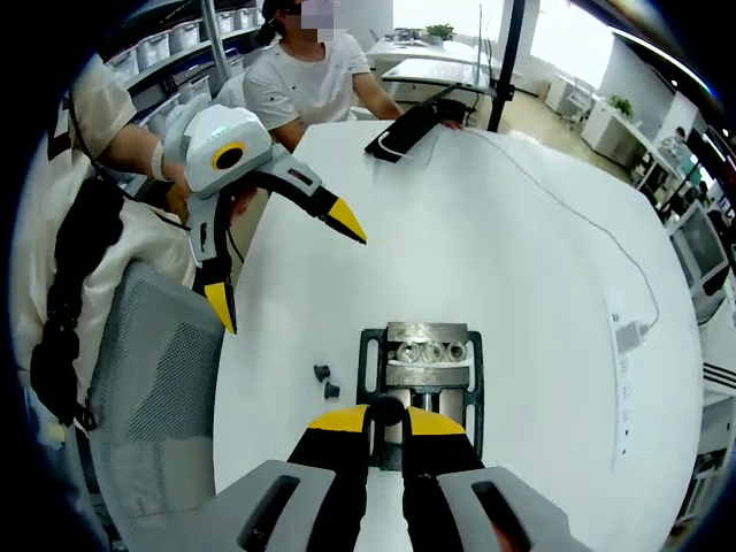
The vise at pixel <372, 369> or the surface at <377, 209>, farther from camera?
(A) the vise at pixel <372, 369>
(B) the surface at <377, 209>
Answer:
B
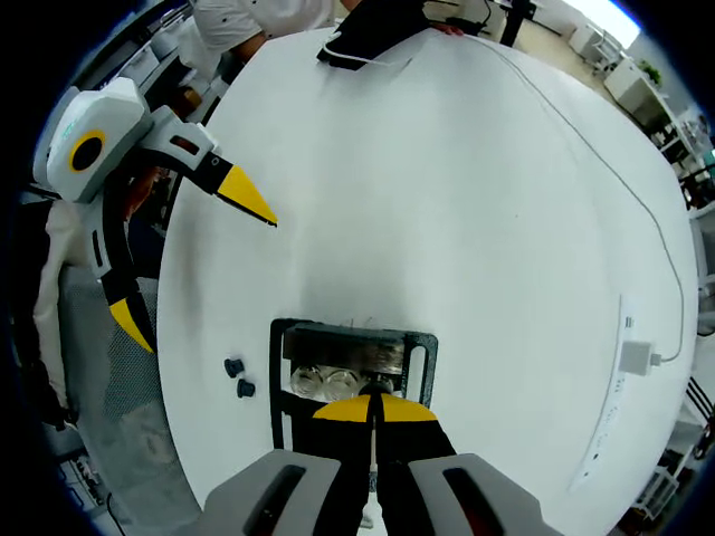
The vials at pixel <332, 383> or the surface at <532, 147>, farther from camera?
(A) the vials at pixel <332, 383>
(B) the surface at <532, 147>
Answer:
B
